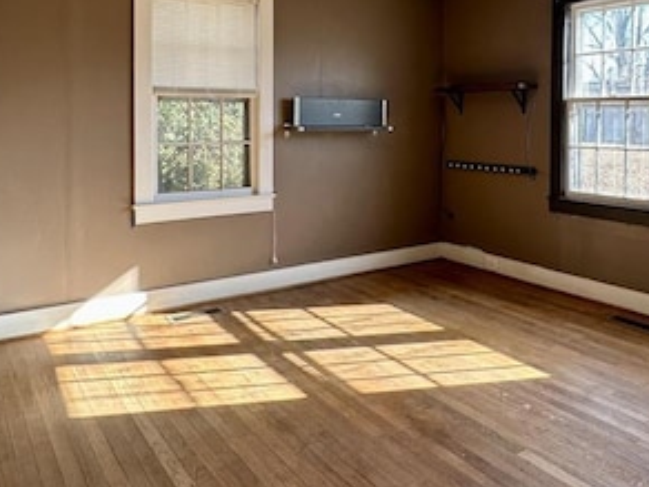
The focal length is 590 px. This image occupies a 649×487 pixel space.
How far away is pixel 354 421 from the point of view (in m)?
2.78

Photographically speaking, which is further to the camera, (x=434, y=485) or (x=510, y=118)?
(x=510, y=118)

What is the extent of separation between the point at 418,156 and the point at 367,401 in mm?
2925

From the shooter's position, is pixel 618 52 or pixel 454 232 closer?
pixel 618 52

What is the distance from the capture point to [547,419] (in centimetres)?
269

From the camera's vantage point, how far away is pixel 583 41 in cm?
408

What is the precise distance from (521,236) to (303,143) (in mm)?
1944

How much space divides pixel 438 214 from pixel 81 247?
309 cm

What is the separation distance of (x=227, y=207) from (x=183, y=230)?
346 mm

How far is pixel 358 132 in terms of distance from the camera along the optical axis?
497cm

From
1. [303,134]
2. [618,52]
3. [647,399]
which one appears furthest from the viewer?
[303,134]

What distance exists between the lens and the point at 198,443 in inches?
105

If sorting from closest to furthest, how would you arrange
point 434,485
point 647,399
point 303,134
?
1. point 434,485
2. point 647,399
3. point 303,134

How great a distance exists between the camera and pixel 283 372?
3.32 meters

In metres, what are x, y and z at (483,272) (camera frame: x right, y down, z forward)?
(1.41, 0.22, 5.13)

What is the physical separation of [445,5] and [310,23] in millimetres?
1487

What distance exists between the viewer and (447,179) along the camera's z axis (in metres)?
5.47

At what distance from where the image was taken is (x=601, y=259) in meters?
4.16

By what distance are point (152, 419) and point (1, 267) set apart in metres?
1.57

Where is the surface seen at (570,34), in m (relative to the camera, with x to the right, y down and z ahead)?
(1.90, -1.61, 4.14)

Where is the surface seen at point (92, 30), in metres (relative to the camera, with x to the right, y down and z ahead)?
(-1.46, -1.39, 3.77)

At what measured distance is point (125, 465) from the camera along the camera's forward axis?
8.38 feet
